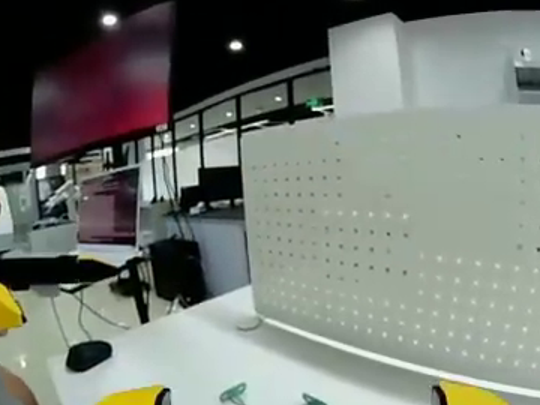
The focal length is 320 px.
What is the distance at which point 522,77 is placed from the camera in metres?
1.587

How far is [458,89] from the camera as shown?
2302 mm

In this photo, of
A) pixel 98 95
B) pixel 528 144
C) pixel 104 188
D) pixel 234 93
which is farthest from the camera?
pixel 234 93

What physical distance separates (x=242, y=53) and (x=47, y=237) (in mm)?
3498

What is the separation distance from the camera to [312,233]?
1.656 feet

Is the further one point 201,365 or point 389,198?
point 201,365

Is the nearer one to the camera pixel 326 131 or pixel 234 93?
pixel 326 131

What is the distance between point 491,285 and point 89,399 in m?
0.585

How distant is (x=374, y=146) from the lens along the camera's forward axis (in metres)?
0.412

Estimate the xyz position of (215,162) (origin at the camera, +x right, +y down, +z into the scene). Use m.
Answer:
(-0.931, -0.684, 5.326)

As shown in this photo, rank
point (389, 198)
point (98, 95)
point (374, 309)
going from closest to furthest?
1. point (389, 198)
2. point (374, 309)
3. point (98, 95)

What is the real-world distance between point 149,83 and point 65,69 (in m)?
0.369

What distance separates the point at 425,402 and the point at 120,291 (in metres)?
3.224

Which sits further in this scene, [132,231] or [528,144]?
[132,231]

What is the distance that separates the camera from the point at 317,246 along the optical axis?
1.640 ft

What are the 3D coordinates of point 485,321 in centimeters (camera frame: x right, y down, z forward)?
(27.2, 14.5, 31.4)

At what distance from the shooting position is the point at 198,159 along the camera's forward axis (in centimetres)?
558.9

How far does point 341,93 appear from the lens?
2.834 metres

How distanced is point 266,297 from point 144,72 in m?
0.592

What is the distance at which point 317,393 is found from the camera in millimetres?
371

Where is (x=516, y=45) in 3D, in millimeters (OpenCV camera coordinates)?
(2020, -1447, 1850)

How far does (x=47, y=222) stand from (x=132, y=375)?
4418 mm

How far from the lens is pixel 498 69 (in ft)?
6.602
